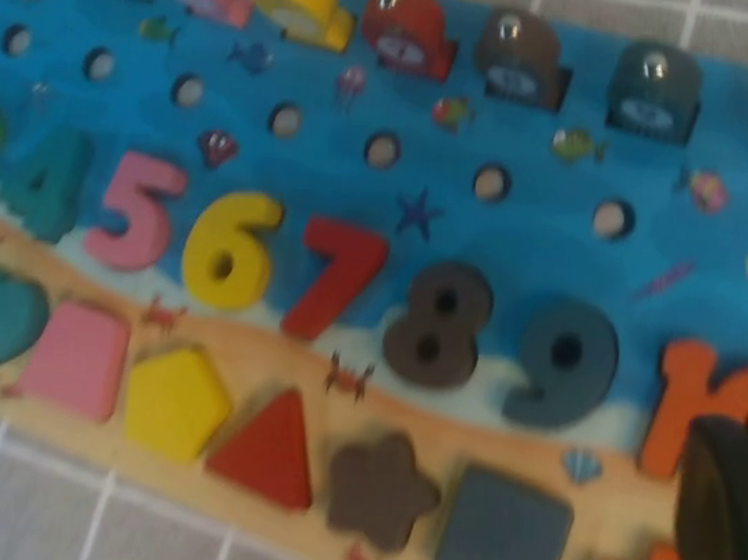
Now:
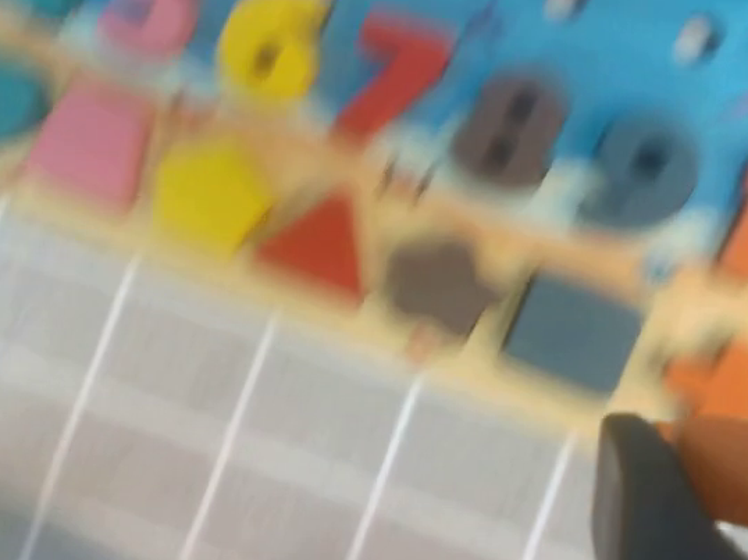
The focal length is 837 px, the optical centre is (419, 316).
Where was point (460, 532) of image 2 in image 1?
out of view
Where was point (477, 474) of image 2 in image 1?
out of view
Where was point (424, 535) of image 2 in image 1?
out of view
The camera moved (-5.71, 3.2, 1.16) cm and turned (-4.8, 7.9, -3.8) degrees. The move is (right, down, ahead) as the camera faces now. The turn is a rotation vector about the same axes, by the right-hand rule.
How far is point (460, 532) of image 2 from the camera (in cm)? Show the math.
Same point in image 1: out of view, so can't triangulate
Depth by eye ~ 25.3 cm
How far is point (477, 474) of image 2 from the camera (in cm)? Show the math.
Same point in image 1: out of view, so can't triangulate
Depth by eye ~ 25.3 cm
